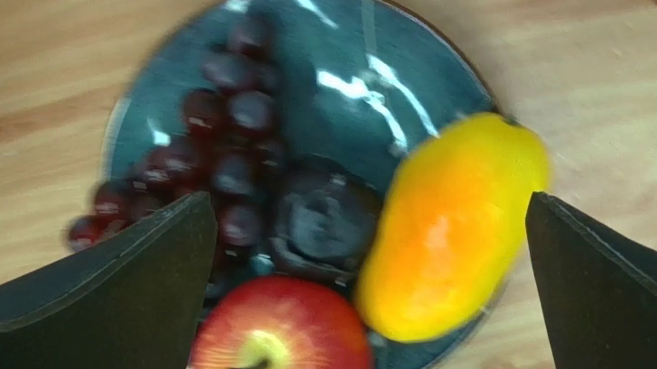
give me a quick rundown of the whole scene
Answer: A shiny dark blue-teal dish of fruit sits on a light wood-grain surface, with dark gripper fingers at the left and right edges. The dish has a bunch of dark grapes on the left, a dark round item in the middle, a yellow-orange fruit on the right and a red apple at the bottom.
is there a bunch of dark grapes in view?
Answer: Yes, there's a bunch of dark red grapes.
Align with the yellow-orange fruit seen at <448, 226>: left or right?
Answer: Right, as far as I can tell.
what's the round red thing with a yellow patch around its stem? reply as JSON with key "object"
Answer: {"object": "apple"}
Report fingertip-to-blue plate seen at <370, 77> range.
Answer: roughly 5.9 inches
